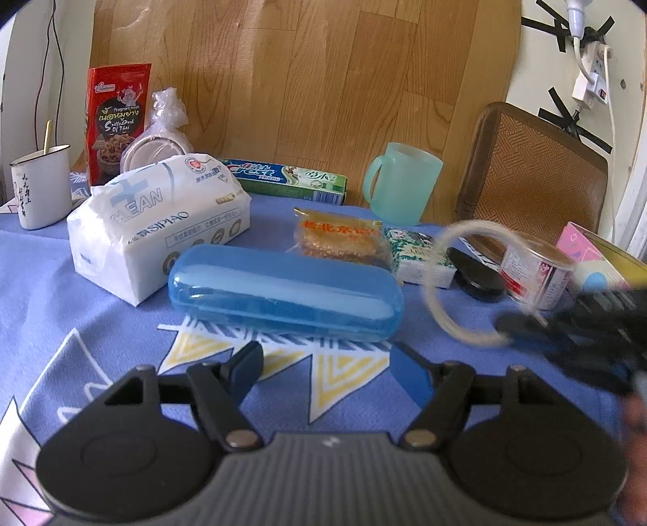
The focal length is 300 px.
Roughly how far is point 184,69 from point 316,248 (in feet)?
1.323

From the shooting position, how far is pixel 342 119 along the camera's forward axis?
40.9 cm

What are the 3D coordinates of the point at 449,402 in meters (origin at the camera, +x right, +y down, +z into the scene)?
(0.032, 0.034, 0.072)

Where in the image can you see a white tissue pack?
(158, 223)

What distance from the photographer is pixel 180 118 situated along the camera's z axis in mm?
306

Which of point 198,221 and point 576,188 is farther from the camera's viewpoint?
point 576,188

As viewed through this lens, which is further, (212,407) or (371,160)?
(371,160)

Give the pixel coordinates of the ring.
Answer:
(453, 283)

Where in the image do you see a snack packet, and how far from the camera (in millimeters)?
(340, 239), 243 millimeters

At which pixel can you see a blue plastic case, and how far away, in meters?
[283, 291], 0.160 meters

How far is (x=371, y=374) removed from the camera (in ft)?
0.520

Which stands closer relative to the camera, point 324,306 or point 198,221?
point 324,306

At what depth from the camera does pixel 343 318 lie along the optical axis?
163mm

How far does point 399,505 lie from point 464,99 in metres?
0.502

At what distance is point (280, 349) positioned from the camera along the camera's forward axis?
0.163 m

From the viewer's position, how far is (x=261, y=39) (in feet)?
1.107

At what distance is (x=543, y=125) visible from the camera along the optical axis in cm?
36.8

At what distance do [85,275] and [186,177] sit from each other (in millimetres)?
110

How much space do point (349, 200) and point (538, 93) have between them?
39.7cm

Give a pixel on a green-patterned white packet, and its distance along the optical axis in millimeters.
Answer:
[417, 255], 247 millimeters

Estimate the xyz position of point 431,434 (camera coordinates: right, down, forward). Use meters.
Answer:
(0.023, 0.036, 0.060)

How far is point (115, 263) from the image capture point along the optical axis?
14.8cm
